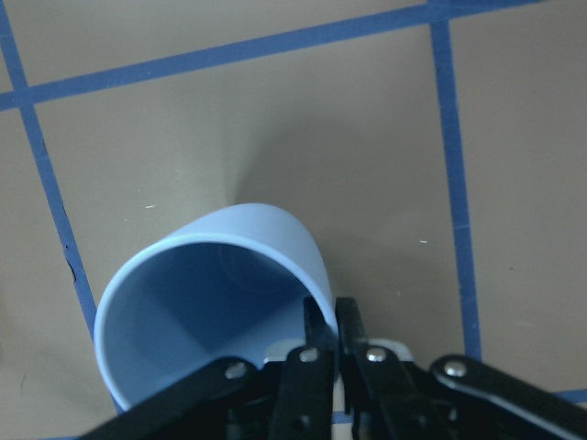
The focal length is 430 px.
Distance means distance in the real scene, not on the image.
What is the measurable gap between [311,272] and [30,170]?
21.3 cm

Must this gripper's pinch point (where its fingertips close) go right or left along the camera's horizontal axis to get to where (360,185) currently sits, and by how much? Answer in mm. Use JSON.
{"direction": "right", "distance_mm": 23}

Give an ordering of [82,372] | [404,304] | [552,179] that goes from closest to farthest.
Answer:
[552,179] < [404,304] < [82,372]

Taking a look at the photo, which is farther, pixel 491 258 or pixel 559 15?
pixel 491 258

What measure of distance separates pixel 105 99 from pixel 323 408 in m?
0.227

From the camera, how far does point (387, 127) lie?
0.780ft

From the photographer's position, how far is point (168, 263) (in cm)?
18.5

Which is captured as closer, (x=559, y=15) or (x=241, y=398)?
(x=241, y=398)

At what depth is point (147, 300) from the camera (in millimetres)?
168

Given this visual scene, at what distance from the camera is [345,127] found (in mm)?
240

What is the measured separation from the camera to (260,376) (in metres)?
0.110

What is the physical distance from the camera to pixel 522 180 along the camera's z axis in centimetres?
23.8

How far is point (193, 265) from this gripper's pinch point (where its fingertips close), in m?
0.085

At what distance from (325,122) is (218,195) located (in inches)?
3.00

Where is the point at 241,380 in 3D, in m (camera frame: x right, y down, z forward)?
(-0.014, 0.039, 0.104)

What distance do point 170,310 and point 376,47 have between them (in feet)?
0.551

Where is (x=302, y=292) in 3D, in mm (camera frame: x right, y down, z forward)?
(1, 42, 240)

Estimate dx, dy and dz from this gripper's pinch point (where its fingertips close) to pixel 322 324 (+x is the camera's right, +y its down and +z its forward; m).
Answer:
(-0.005, -0.006, -0.026)

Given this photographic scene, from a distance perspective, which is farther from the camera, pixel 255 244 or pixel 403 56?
pixel 403 56

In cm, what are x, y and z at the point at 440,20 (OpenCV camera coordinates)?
(7.3, -10.3, 22.2)

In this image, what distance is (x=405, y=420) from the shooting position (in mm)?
80

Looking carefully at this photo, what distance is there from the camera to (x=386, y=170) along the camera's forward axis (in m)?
0.244

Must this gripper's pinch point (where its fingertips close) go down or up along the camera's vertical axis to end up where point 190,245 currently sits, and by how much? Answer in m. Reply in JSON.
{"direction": "up", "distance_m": 0.026}

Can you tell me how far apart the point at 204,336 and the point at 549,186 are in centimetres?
20.0

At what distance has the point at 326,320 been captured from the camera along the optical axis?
0.134 metres

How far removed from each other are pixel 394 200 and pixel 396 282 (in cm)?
5.1

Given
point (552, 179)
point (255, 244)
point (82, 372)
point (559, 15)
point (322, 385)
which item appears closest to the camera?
point (322, 385)
